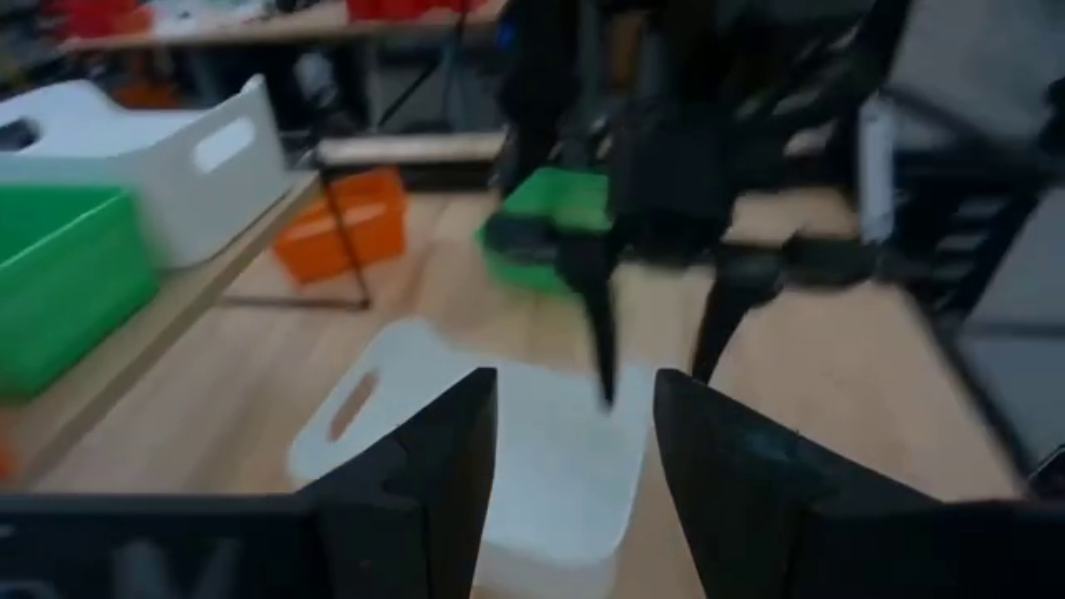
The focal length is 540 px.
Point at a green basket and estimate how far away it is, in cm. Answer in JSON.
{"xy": [79, 282], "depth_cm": 27.6}
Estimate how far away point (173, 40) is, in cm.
227.7
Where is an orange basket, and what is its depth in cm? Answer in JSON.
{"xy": [371, 197], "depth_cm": 65.0}
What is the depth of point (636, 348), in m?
0.473
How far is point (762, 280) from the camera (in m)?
0.244
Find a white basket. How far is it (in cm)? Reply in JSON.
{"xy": [197, 158], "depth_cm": 32.2}
